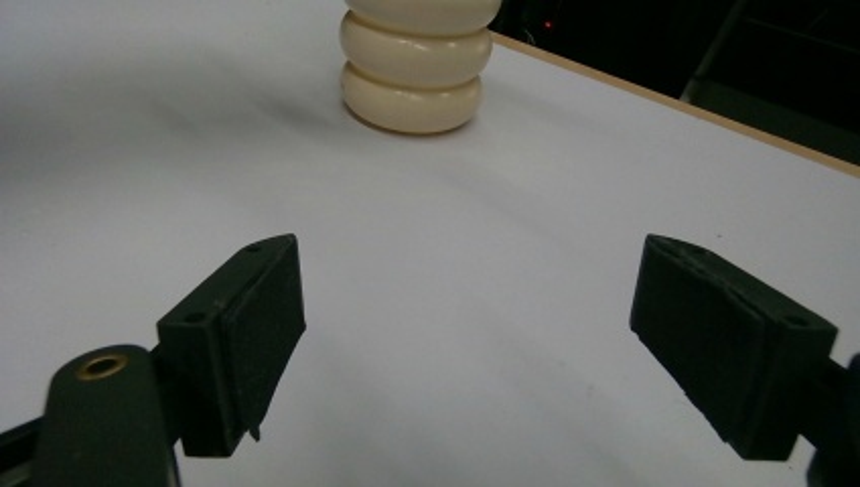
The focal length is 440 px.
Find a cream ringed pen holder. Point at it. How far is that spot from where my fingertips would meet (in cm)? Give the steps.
Where the fingertips would meet: at (463, 277), depth ≈ 11.2 cm
Cream ringed pen holder: at (416, 43), depth ≈ 26.0 cm
Forward = object depth - fingertip depth = 26.0 - 11.2 = 14.8 cm
Right of the fingertips ≈ -1.6 cm
Down from the fingertips ≈ -12.8 cm
Total distance = √(forward² + right² + down²) = √(14.8² + (-1.6)² + (-12.8)²) = 19.6 cm
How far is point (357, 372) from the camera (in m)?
0.164
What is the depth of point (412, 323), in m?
0.184
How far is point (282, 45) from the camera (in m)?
0.400
